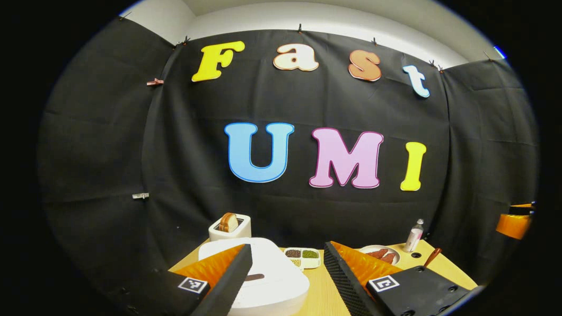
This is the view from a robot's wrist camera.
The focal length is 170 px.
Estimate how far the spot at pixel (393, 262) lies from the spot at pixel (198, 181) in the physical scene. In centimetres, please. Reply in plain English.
Taking depth into account, the spot at pixel (198, 181) and the spot at pixel (393, 262) are 102.8 centimeters apart.

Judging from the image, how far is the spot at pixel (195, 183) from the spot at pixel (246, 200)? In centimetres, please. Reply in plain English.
In the real scene, the spot at pixel (195, 183) and the spot at pixel (246, 200) are separated by 28.3 centimeters, point to point.

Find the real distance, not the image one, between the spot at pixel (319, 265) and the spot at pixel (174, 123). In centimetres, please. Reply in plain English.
Between the spot at pixel (319, 265) and the spot at pixel (174, 123), the distance is 104.6 centimeters.

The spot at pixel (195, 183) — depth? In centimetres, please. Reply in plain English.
The estimated depth of the spot at pixel (195, 183) from the camera is 77.5 centimeters.

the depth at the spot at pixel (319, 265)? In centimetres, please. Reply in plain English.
The depth of the spot at pixel (319, 265) is 53.6 centimeters.

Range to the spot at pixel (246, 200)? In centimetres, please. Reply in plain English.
The spot at pixel (246, 200) is at a depth of 76.0 centimeters.

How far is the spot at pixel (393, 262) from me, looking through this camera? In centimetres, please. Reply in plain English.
The camera is separated from the spot at pixel (393, 262) by 47.6 centimeters.

